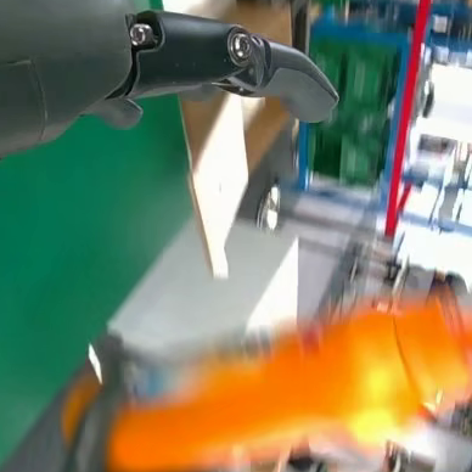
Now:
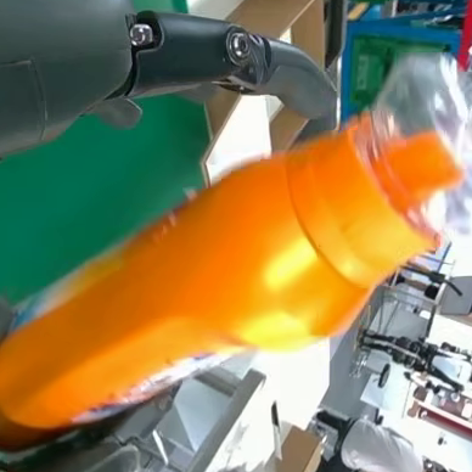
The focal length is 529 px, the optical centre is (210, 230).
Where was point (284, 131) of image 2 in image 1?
[255, 141]
